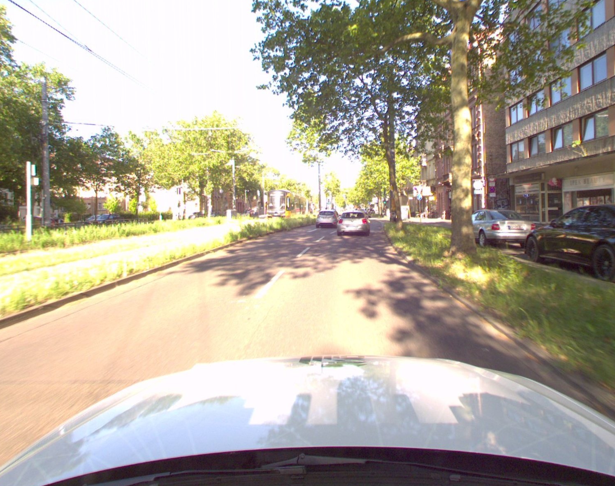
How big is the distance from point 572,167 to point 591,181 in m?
1.94

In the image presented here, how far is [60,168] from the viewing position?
1407 inches

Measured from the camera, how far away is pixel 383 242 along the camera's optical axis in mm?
17737

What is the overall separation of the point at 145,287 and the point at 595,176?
71.6 ft

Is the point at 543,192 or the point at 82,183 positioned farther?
the point at 82,183

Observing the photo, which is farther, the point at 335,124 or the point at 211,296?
the point at 335,124

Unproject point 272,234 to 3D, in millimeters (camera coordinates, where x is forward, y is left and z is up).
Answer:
(23278, 1952, 524)

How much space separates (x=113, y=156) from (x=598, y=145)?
3989 centimetres

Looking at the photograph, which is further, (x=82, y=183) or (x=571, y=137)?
(x=82, y=183)

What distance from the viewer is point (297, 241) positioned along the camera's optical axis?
740 inches

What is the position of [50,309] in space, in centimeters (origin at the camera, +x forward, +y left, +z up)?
(643, 391, -98)

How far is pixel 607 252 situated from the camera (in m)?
7.02

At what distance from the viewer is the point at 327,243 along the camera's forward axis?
1772 cm

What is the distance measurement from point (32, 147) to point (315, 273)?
1287 inches

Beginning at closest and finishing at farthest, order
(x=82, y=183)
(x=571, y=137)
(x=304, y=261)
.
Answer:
(x=304, y=261) < (x=571, y=137) < (x=82, y=183)

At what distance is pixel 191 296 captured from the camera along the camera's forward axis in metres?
7.30

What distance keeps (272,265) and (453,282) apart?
17.1ft

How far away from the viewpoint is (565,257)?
9.00m

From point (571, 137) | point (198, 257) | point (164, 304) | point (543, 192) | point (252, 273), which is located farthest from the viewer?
point (543, 192)

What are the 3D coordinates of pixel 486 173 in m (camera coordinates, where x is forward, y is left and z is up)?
(34.57, -16.13, 6.17)

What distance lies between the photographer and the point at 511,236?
13.3m

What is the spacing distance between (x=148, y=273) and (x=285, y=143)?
3265 cm

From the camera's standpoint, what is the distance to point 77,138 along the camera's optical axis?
35716 millimetres
